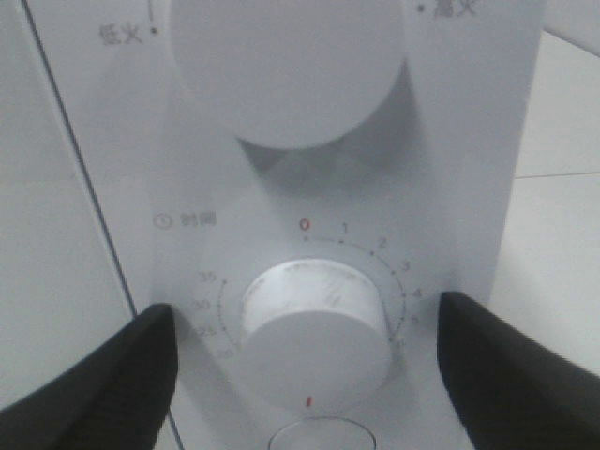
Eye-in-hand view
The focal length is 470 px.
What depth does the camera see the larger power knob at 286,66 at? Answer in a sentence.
I'd say 7.4 cm.
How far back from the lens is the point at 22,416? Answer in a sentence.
That's 7.1 cm.
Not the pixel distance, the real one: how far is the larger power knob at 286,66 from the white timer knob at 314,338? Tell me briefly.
Estimated: 6.1 cm.
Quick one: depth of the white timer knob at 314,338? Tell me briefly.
10.6 cm or so.
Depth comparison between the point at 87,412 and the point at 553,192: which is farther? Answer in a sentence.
The point at 553,192 is further away.
